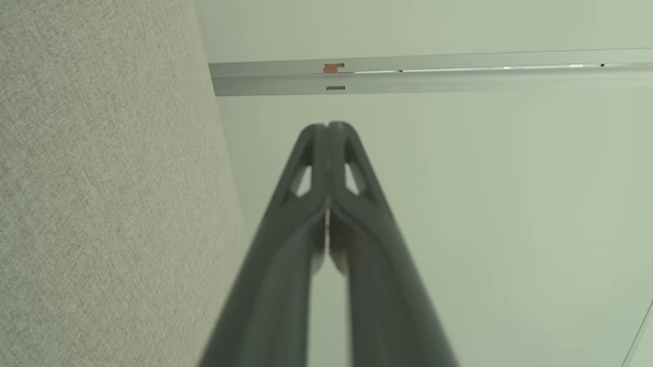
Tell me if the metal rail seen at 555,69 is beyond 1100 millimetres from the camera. no
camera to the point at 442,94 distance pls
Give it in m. 0.786 metres or so.
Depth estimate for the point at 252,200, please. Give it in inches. 38.8 inches, roughly.
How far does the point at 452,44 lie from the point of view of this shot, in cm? It's about 73.0 centimetres away.
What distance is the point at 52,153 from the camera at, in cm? The point at 52,153 sits about 21.6 centimetres away.
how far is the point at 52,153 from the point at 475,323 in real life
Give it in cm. Estimated: 111.9 centimetres.
